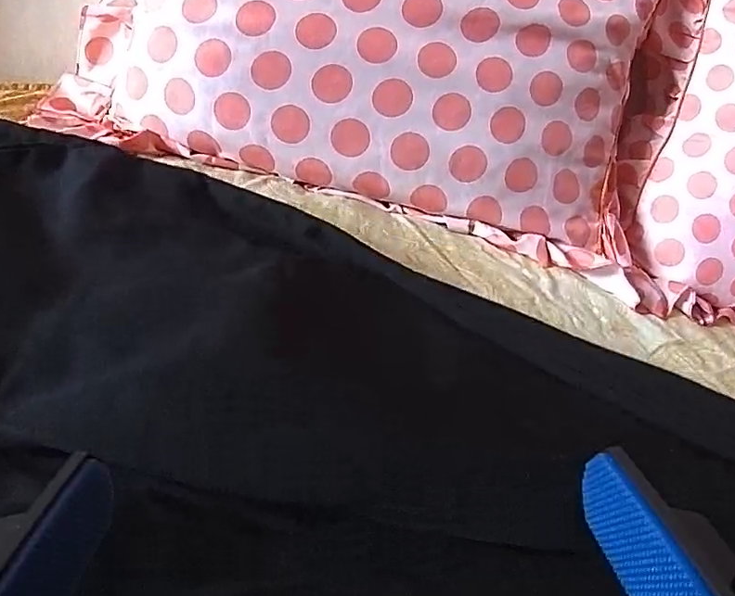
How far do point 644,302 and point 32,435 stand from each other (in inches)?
17.01

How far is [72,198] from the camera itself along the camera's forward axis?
0.994ft

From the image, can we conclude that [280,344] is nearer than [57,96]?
Yes

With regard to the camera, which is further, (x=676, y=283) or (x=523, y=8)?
(x=676, y=283)

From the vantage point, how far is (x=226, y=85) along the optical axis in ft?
1.258

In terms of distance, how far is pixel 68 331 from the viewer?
0.741 feet

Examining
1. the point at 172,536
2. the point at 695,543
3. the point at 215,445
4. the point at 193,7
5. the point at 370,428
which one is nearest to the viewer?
the point at 695,543

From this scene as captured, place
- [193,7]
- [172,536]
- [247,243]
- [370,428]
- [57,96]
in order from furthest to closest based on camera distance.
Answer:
[57,96]
[193,7]
[247,243]
[370,428]
[172,536]

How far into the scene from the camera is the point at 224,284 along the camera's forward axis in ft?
0.920

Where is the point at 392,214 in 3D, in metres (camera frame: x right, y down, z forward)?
(0.019, -0.064, 0.433)

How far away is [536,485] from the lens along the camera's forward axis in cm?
22.7

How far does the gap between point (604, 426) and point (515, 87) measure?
25.4 cm

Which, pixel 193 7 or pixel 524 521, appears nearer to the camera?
pixel 524 521

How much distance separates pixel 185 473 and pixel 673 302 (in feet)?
1.369

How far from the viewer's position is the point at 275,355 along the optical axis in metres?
0.243

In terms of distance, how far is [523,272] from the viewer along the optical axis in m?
0.419

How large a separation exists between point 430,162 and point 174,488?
303 mm

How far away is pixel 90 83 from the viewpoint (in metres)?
0.434

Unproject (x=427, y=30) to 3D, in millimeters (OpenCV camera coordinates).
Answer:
(44, -193, 377)

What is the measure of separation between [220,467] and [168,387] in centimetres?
3.9

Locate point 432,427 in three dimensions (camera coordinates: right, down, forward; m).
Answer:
(0.029, 0.057, 0.244)

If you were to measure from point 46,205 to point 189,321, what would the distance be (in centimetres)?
13.4

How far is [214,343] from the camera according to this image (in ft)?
0.775
